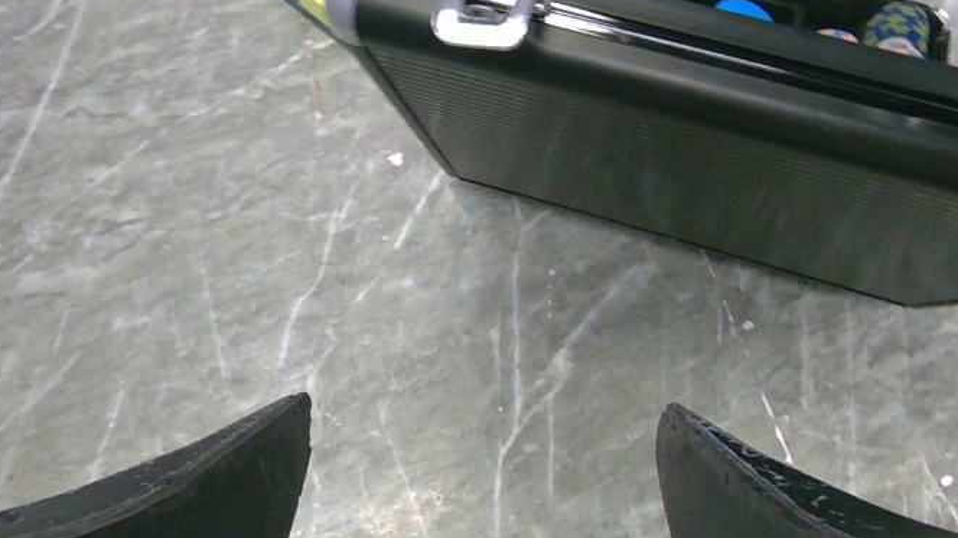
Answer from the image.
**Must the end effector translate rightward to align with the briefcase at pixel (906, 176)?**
Yes.

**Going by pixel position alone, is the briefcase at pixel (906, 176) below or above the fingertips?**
In the shot, the briefcase at pixel (906, 176) is above the fingertips.

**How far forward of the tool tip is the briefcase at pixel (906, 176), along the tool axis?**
The briefcase at pixel (906, 176) is 7.2 centimeters ahead.

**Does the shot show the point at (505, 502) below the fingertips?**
Yes.

